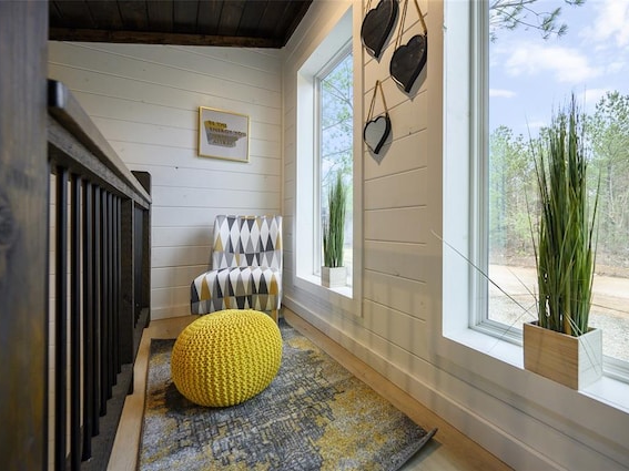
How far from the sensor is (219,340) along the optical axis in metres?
1.27

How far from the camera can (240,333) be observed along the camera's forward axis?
131 centimetres

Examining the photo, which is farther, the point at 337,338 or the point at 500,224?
the point at 337,338

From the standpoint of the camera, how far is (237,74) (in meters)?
2.95

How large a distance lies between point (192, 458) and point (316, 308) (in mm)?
1396

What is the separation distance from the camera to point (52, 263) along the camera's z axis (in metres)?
2.55

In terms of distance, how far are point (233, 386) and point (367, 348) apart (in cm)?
75

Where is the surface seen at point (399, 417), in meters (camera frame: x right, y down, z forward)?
(0.33, 0.69, 1.23)

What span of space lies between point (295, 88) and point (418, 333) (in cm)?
230

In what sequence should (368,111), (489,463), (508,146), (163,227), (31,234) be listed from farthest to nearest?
(163,227)
(368,111)
(508,146)
(489,463)
(31,234)

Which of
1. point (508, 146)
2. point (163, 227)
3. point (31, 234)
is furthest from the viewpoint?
point (163, 227)

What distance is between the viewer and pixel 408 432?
1.14 m

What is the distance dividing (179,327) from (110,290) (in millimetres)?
1450

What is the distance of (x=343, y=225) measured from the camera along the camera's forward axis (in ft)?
7.18

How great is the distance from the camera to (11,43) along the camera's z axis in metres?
0.37

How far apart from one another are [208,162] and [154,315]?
4.41 ft

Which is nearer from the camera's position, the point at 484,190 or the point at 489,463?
the point at 489,463

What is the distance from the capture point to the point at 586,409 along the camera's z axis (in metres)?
0.81

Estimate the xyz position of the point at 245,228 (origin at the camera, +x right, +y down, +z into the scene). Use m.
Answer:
(-0.56, -0.05, 2.69)

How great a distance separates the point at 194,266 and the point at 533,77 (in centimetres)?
264

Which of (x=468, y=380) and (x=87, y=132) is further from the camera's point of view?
(x=468, y=380)

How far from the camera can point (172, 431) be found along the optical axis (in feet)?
3.90

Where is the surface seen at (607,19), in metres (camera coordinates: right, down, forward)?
(0.92, -0.68, 0.98)
